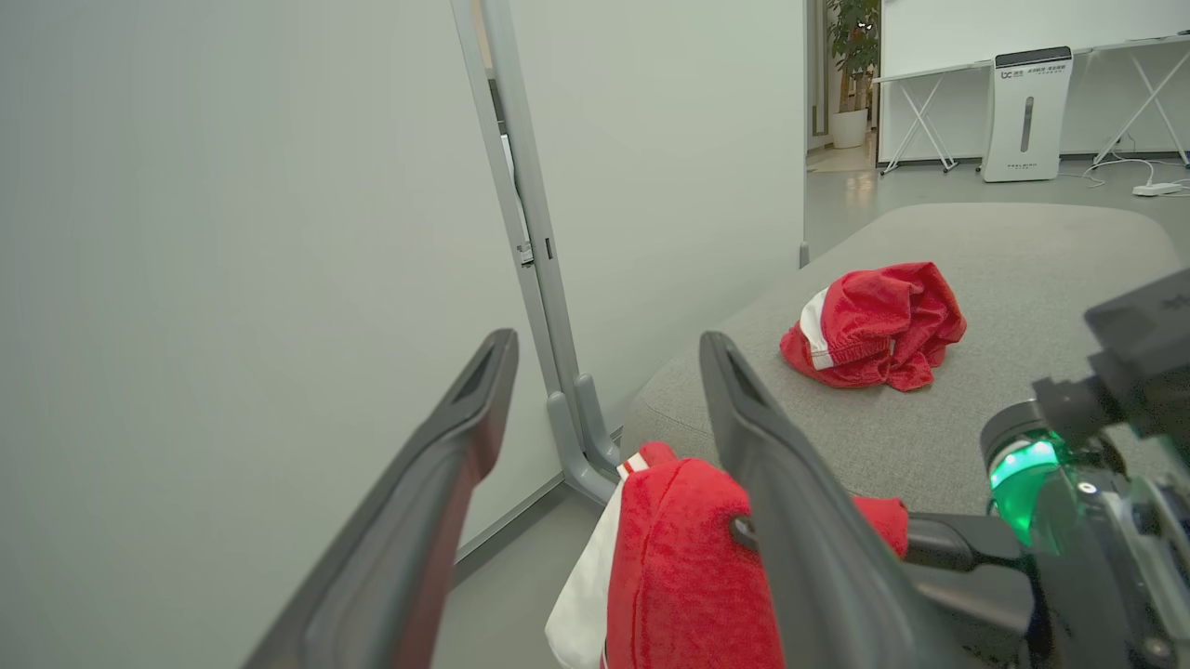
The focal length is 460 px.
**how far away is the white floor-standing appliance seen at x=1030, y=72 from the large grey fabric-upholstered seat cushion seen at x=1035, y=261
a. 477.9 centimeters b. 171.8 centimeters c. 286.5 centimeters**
c.

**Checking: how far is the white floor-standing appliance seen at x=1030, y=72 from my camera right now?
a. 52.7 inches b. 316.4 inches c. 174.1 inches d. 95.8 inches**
d.

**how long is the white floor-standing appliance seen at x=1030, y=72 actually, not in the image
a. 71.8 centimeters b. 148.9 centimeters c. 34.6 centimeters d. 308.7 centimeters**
a.

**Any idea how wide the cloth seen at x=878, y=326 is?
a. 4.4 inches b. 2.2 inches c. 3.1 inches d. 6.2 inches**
a.

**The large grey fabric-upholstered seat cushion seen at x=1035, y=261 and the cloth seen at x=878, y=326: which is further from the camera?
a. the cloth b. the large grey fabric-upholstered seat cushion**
b.

